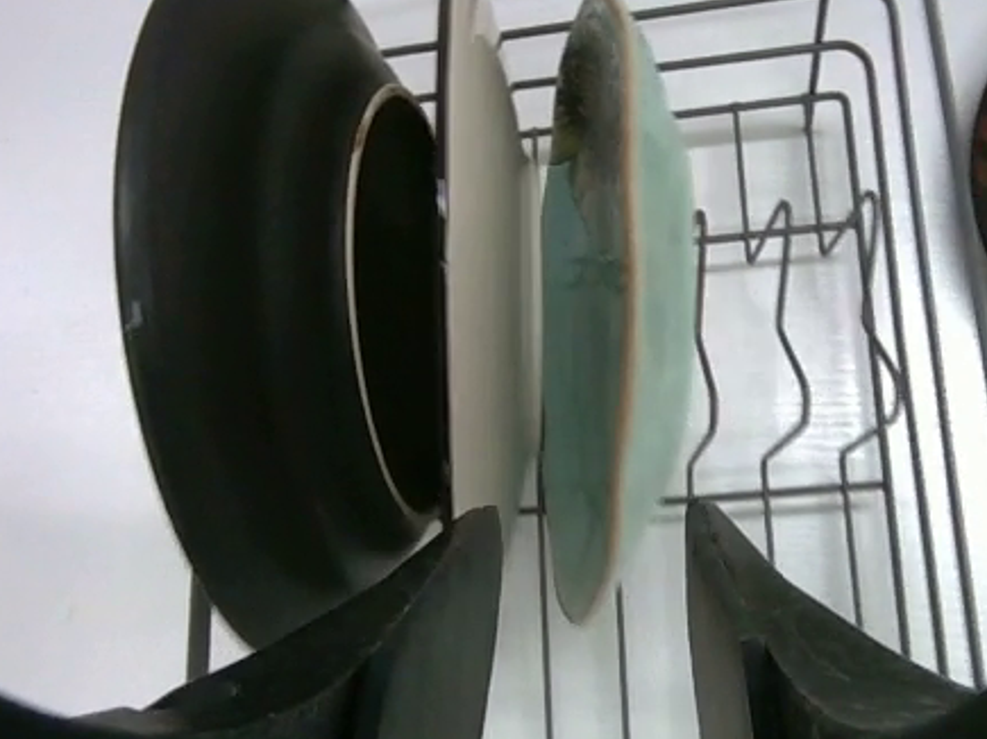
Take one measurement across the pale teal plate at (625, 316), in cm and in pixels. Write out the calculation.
True size ~ 14.8 cm
Edges: (616, 584), (621, 1)
Apparent size = sqrt((621 - 616)**2 + (584 - 1)**2) = 583 px
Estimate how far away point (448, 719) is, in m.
0.103
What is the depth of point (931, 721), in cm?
4.0
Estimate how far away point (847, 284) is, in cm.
38.8
